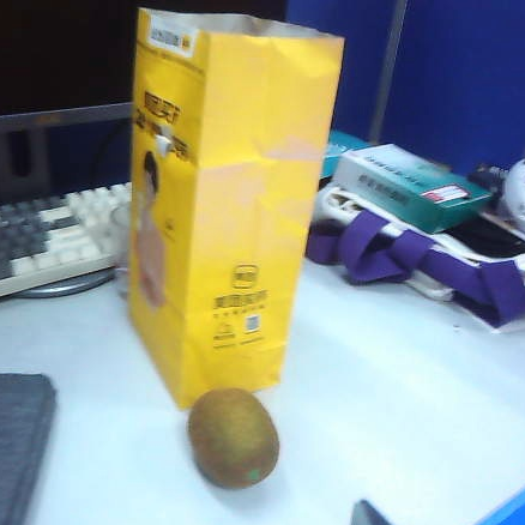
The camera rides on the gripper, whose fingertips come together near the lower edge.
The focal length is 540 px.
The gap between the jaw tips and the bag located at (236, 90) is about 11.1 in.
